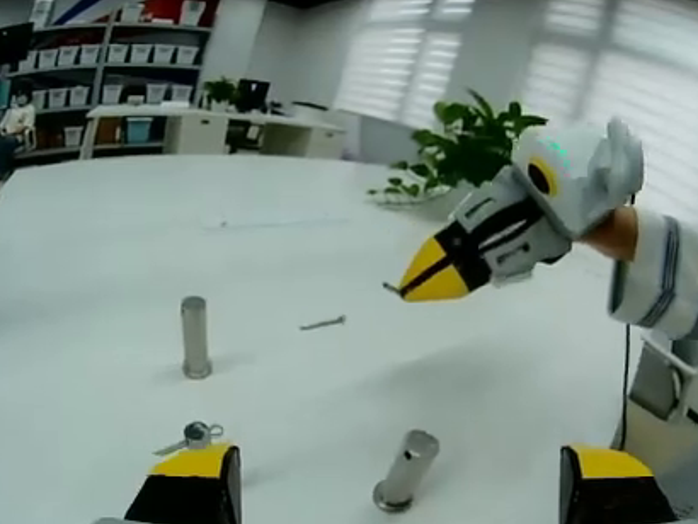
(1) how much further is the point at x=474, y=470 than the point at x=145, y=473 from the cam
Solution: 5.5 cm
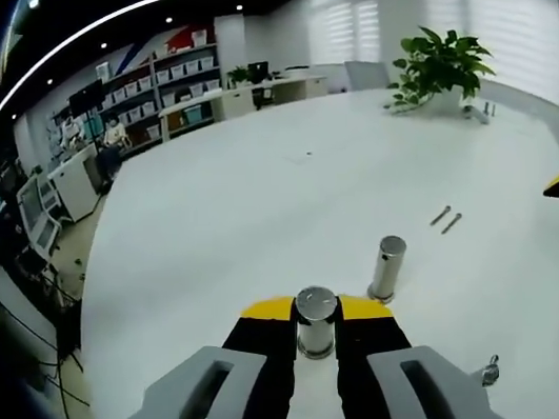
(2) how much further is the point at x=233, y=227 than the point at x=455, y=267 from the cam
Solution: 12.1 cm
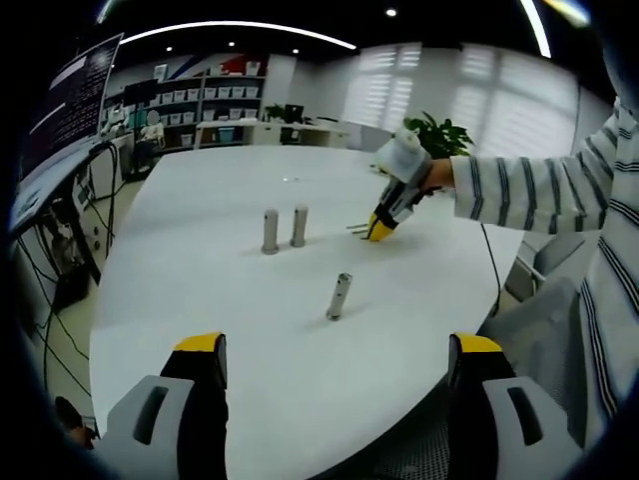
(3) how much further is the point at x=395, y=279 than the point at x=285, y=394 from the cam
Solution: 16.4 cm
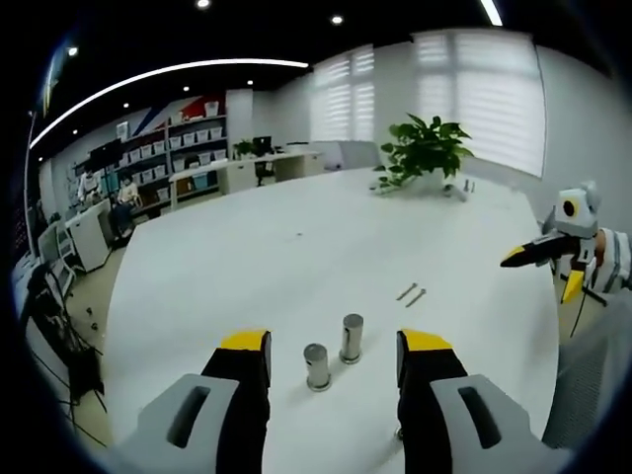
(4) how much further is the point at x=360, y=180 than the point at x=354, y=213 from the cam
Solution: 44.7 cm
